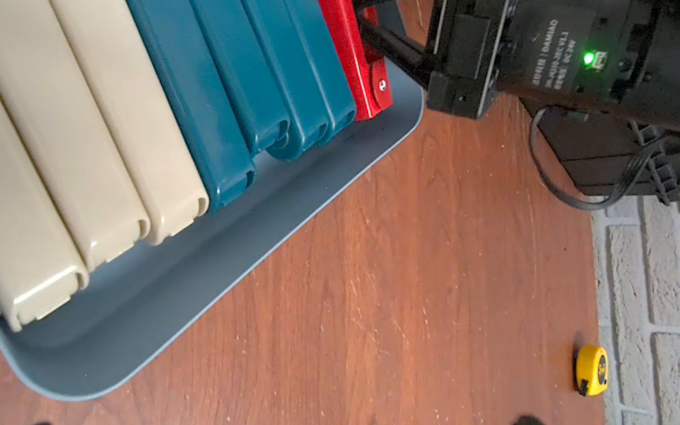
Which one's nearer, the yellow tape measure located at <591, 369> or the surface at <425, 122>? Going with the surface at <425, 122>.
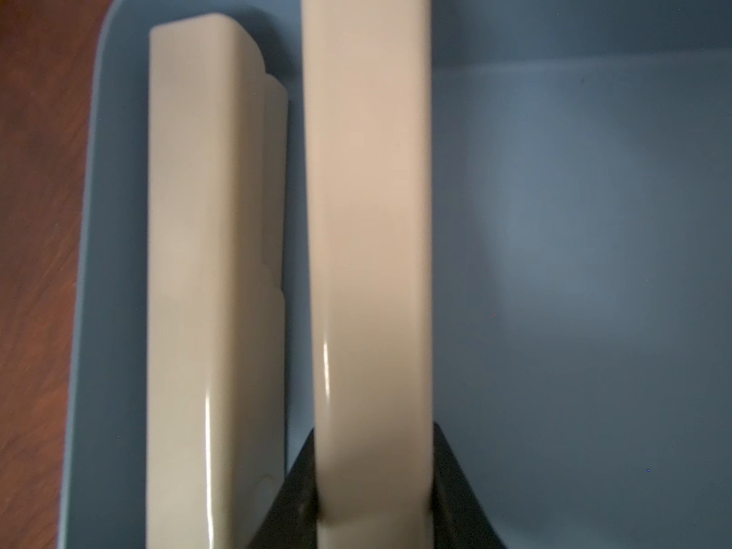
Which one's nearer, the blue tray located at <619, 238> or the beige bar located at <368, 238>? Going with the beige bar.
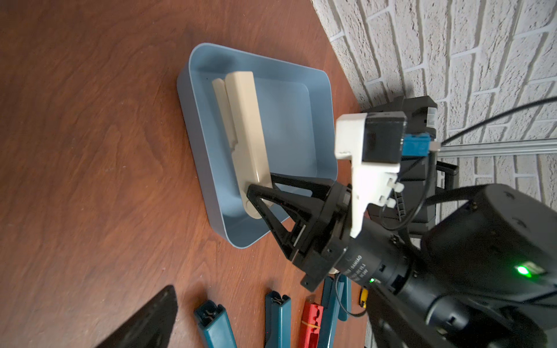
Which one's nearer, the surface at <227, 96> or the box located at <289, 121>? Going with the surface at <227, 96>.
